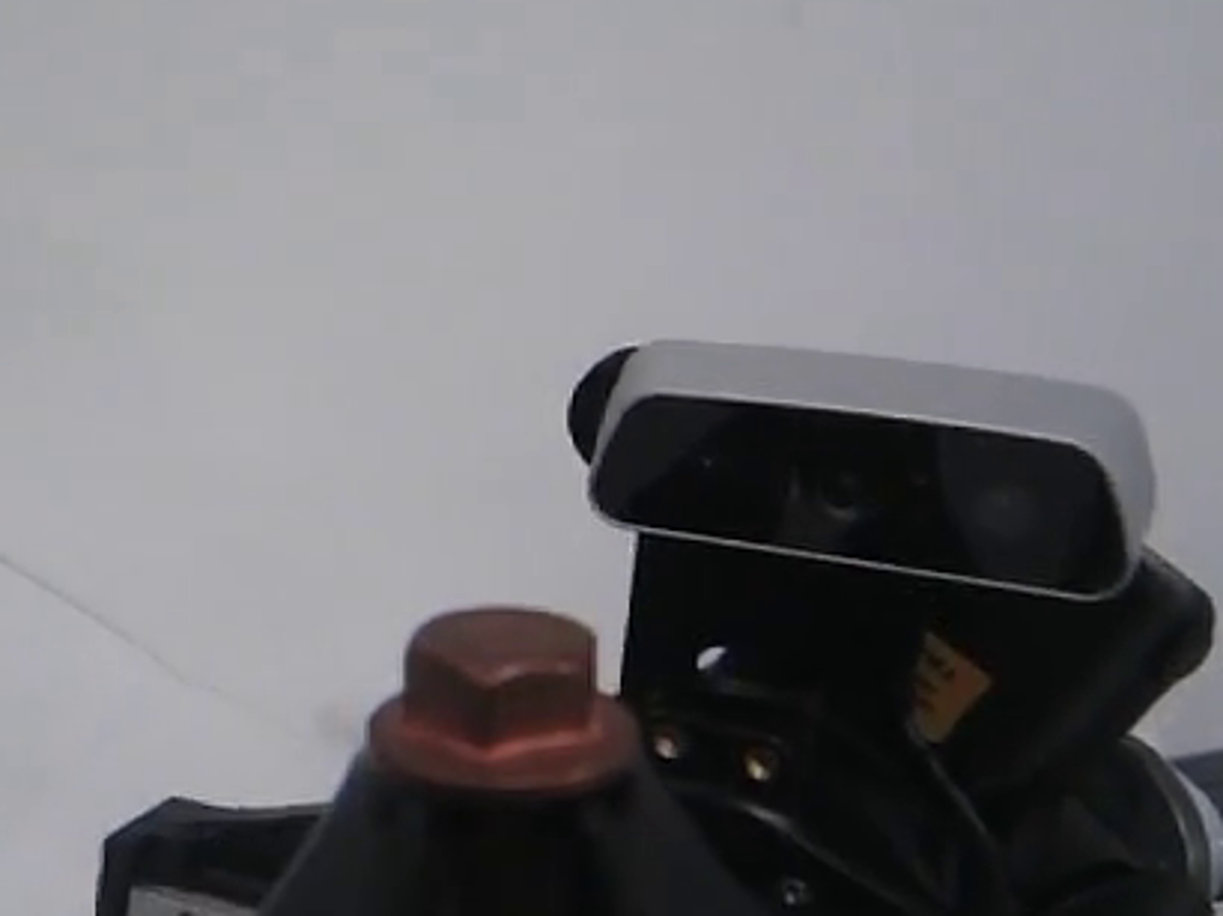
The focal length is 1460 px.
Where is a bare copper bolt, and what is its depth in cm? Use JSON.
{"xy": [499, 711], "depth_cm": 10.1}
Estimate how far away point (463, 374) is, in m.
0.76
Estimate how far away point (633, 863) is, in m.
0.09
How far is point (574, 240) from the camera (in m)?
0.73
